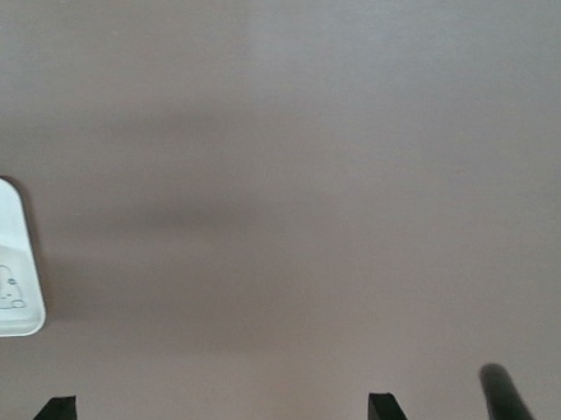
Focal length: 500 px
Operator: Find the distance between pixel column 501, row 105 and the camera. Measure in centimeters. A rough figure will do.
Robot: 57 centimeters.
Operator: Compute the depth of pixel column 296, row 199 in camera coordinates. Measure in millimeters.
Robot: 603 millimeters.
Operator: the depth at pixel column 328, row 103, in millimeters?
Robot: 572 millimeters.
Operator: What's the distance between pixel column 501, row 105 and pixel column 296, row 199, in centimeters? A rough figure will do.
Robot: 26 centimeters.
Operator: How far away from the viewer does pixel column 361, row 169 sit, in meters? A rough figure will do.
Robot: 0.59 meters.
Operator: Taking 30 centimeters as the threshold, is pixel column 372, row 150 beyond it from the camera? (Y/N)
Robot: Y.
